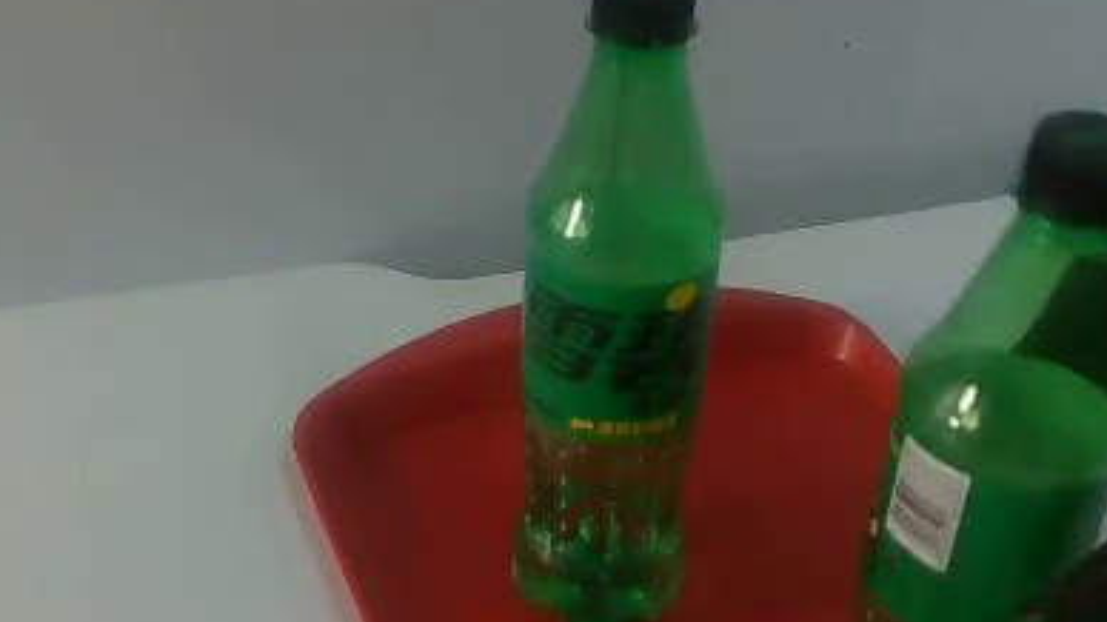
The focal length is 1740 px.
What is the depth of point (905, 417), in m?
0.47
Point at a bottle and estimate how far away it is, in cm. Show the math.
Location: (623, 269)
Opposite edges: (525, 288), (710, 296)
Size in pixels = √((710 − 525)² + (296 − 288)²) = 185 px
Actual size ≈ 5.7 cm
Distance from the camera = focal length × actual size / size in pixels = 1740 × 5.7 / 185 = 53.6 cm
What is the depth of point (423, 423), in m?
0.71
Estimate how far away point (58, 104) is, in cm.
71.7
